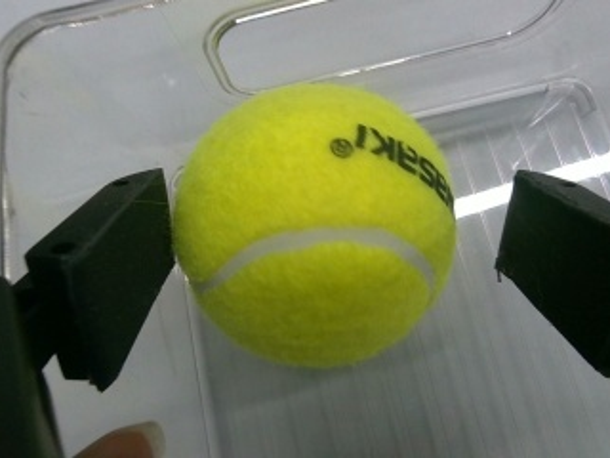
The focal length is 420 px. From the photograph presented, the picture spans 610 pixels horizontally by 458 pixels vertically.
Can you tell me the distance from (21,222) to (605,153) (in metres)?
0.208

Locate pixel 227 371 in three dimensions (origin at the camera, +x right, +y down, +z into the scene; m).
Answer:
(-0.024, 0.045, 0.131)

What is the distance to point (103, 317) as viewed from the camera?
73 millimetres

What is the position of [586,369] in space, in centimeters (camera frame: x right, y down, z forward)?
(8.4, 4.2, 12.1)

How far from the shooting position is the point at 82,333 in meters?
0.069

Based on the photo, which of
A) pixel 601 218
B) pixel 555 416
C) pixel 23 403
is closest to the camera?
pixel 23 403

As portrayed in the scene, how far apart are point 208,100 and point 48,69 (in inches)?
2.82

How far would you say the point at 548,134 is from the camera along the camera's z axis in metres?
0.138

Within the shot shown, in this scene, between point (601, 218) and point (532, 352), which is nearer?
point (601, 218)

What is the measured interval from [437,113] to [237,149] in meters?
0.088

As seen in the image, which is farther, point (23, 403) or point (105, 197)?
point (105, 197)

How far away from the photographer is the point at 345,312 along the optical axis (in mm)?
79

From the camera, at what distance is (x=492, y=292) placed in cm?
12.8

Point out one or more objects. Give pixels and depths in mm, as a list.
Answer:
- yellow tennis ball [317,224]: 74 mm

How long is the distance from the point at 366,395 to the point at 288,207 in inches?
3.00

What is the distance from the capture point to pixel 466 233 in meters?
0.133

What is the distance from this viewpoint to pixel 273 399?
0.417ft

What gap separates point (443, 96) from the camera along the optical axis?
0.144 metres
